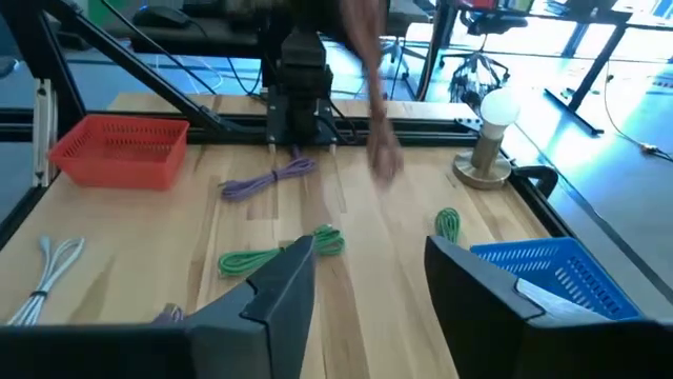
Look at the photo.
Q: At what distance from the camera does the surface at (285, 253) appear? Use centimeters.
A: 8.9 centimeters
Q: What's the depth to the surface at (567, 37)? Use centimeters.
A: 375.7 centimeters
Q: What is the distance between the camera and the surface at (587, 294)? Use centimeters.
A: 41.1 centimeters
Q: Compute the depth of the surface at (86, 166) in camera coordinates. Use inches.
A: 18.0 inches
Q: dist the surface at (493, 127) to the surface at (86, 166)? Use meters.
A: 0.594 meters
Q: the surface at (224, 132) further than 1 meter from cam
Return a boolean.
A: false
